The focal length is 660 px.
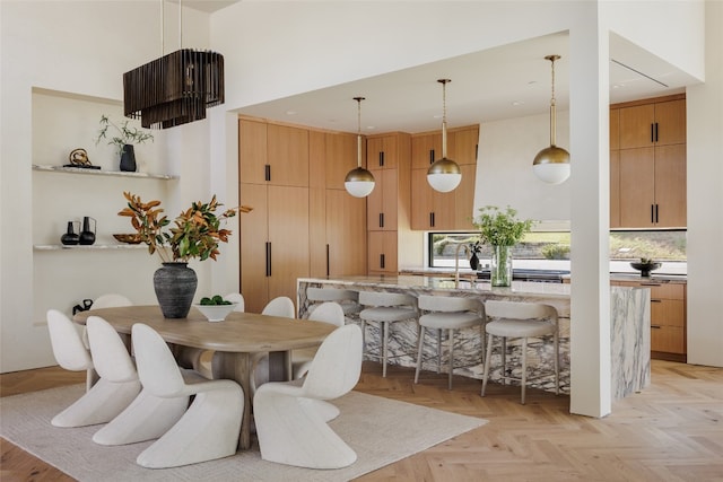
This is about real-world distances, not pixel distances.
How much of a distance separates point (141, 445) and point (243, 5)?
4836 millimetres

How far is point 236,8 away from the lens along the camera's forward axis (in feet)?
23.2

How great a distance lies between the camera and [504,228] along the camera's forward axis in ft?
18.1

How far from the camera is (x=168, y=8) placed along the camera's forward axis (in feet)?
23.4

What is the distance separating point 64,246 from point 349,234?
3.67 metres

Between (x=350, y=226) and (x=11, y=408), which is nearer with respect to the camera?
(x=11, y=408)

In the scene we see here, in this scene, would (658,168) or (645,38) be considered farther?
(658,168)

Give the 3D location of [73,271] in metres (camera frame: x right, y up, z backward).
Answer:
(-2.97, -0.32, -6.80)

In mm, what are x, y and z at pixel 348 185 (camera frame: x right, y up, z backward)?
(-133, 566, -6730)

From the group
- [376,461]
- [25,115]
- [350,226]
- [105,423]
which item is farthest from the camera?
[350,226]

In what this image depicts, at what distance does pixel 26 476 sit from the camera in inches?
134

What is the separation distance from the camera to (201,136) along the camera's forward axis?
24.2 feet

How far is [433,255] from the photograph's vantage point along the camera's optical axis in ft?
30.0

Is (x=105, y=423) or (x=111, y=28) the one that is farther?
(x=111, y=28)

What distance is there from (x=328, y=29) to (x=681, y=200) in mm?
3817

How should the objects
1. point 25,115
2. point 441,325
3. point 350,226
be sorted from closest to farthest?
point 441,325 < point 25,115 < point 350,226

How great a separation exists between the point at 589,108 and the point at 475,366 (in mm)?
2312

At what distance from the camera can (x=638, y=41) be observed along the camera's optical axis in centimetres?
487

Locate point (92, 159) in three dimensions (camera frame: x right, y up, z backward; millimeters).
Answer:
(-2829, 854, -6906)

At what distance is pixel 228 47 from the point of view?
715 centimetres

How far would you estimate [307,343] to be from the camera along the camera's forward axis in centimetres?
350

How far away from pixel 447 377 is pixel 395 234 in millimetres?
3329

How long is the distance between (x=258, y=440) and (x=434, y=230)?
5263 mm
